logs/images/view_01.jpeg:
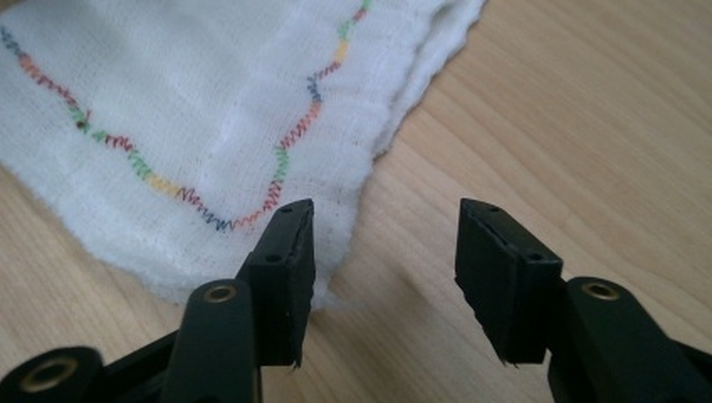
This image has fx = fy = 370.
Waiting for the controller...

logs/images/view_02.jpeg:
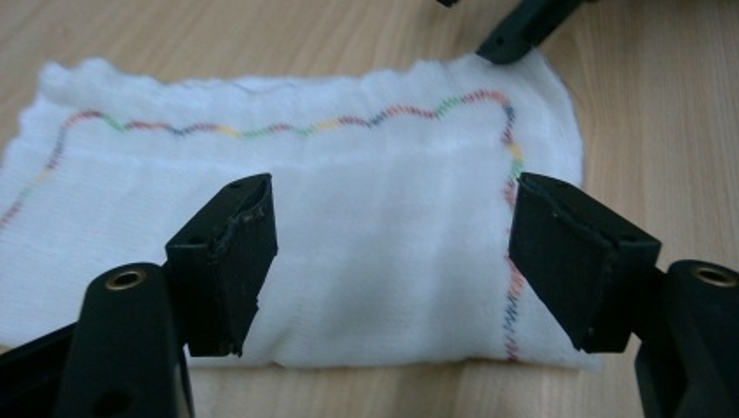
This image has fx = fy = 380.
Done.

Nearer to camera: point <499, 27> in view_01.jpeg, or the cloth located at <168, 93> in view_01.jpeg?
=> the cloth located at <168, 93> in view_01.jpeg
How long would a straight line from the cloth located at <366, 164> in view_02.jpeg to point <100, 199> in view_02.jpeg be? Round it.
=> roughly 13 cm
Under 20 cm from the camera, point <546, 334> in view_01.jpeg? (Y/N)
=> Y
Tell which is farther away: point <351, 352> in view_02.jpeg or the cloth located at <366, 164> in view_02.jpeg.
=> the cloth located at <366, 164> in view_02.jpeg
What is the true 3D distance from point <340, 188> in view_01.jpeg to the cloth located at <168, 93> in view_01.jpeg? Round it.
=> roughly 8 cm
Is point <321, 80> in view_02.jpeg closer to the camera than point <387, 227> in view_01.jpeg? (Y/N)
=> N
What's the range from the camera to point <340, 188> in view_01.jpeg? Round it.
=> roughly 11 cm
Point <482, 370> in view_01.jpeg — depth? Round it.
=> roughly 12 cm
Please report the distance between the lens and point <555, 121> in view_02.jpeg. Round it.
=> roughly 18 cm
